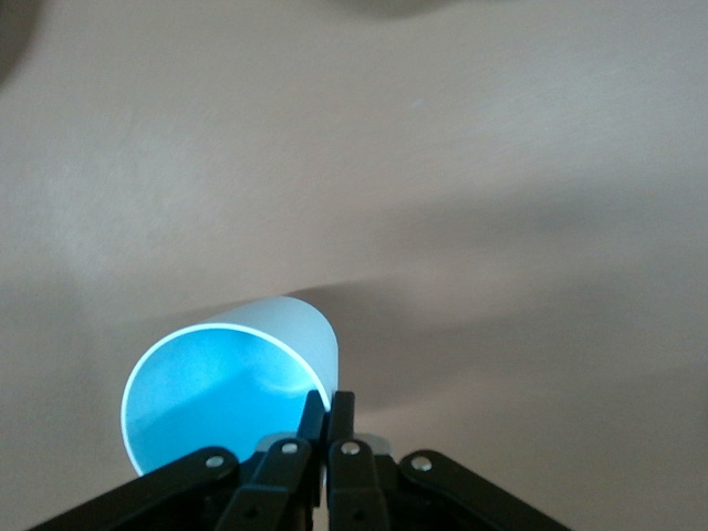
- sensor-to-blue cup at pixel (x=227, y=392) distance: 207 mm
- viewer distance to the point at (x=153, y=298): 244 mm
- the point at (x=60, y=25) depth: 220 mm
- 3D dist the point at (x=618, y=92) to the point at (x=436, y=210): 120 mm
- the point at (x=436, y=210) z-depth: 242 mm
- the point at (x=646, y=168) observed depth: 242 mm
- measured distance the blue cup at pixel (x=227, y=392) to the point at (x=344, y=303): 80 mm
